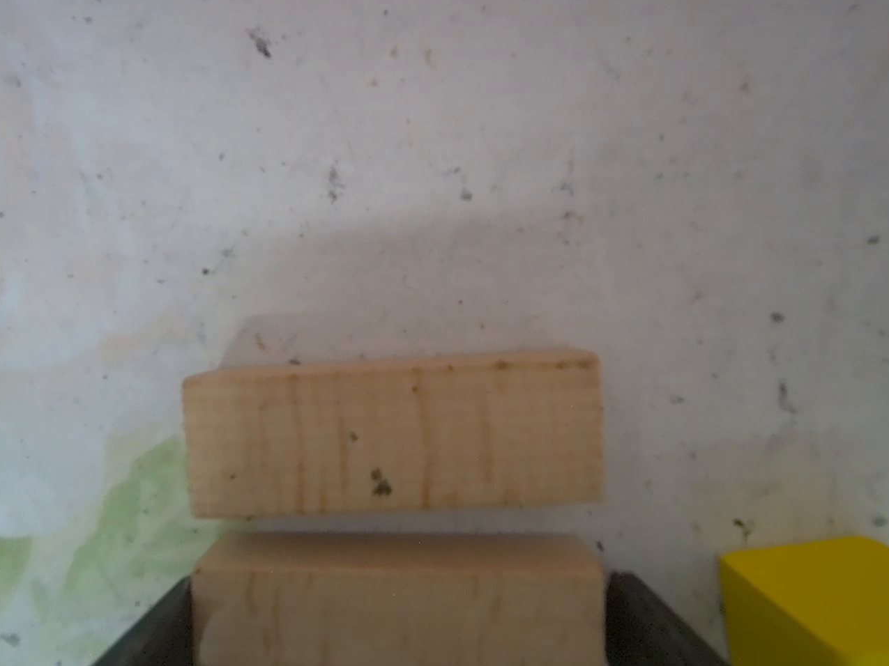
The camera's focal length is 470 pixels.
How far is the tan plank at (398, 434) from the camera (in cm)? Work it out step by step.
True span ≈ 7.4 cm
Edges: (187, 446), (601, 424)
Span in the image = √((601 − 187)² + (446 − 424)²) = 415 px
Depth = focal length × true span / span in the image = 470 × 7.4 / 415 = 8.4 cm
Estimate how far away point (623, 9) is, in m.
0.09
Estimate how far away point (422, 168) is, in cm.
9.6
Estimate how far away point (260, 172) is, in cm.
9.7
